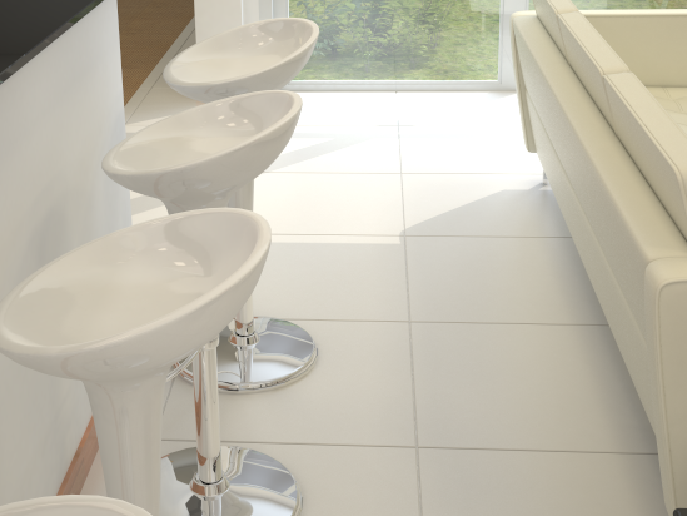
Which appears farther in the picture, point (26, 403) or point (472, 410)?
point (472, 410)

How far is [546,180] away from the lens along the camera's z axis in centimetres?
477

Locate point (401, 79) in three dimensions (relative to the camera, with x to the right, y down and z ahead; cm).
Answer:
(32, -99, 612)

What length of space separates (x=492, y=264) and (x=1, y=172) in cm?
223

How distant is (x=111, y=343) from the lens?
150 centimetres

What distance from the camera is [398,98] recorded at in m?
6.00

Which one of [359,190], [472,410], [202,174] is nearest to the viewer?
[202,174]

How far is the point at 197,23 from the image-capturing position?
231 inches

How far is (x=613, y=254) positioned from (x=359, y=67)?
351 cm

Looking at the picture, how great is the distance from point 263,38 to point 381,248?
1184 mm

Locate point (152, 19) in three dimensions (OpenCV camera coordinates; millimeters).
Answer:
(-1418, -1759, 8016)

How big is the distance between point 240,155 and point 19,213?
1.61ft

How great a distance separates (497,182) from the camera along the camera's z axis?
189 inches

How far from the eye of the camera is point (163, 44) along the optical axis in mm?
7269

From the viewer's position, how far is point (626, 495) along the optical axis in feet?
9.26

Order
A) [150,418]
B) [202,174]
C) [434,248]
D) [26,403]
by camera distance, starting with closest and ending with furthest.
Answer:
[150,418]
[202,174]
[26,403]
[434,248]

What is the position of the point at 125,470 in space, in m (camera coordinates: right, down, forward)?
(-0.35, 0.33, 1.80)

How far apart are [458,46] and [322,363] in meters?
3.10

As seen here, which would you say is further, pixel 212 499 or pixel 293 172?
pixel 293 172

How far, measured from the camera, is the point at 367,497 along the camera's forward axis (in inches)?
110

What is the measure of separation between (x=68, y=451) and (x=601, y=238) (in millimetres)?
1466

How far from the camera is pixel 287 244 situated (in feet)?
13.8

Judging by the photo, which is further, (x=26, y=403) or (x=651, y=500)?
(x=651, y=500)
